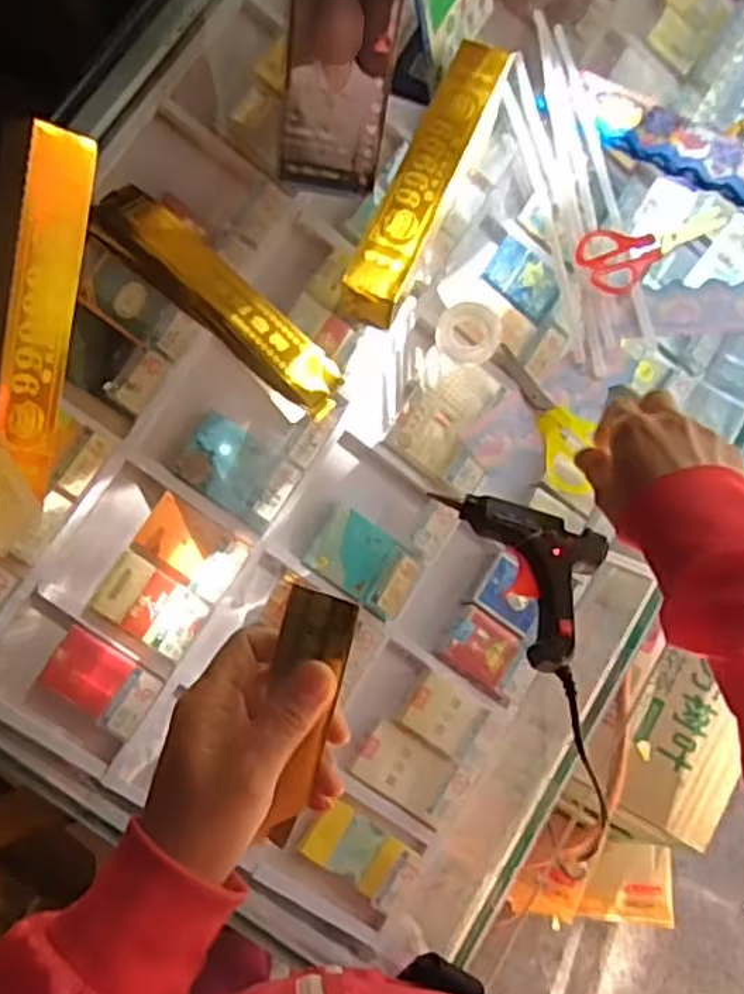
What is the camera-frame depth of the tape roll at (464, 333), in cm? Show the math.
Edge pixels: (434, 333), (502, 333)
Actual size across the view ≈ 5.2 cm
Size in pixels = 502 - 434 = 68 px
Focal length ≈ 790 px
Depth = focal length · actual size / size in pixels = 790 · 5.2 / 68 = 60.4 cm
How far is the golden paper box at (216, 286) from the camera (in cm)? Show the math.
Edge pixels: (105, 195), (334, 400)
Actual size across the view ≈ 23.4 cm
Size in pixels = √((334 - 105)² + (400 - 195)²) = 307 px
Depth = focal length · actual size / size in pixels = 790 · 23.4 / 307 = 60.2 cm
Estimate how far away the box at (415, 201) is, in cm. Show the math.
Edge pixels: (489, 46), (355, 321)
Actual size across the view ≈ 23.2 cm
Size in pixels = √((489 - 355)² + (321 - 46)²) = 306 px
Depth = focal length · actual size / size in pixels = 790 · 23.2 / 306 = 59.9 cm
